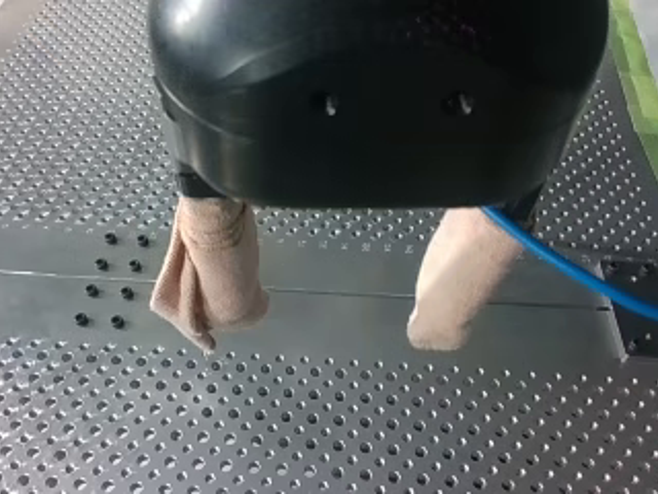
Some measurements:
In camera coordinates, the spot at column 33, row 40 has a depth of 79 cm.
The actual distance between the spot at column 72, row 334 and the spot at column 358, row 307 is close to 24 cm.
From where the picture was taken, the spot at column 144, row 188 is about 63 cm away.
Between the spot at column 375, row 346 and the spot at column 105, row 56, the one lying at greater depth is the spot at column 105, row 56.
